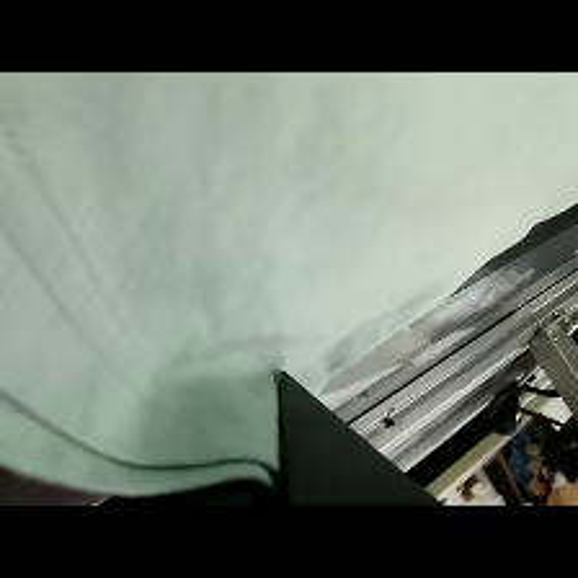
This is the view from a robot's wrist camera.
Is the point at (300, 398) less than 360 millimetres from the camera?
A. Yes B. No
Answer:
A
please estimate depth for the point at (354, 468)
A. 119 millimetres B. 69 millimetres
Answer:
A
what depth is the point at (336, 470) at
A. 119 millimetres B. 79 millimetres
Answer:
A
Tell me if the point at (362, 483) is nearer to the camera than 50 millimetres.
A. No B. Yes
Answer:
A
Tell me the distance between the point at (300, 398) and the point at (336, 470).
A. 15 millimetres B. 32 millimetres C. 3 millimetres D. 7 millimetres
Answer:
B
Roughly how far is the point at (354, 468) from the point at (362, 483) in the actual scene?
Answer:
5 millimetres
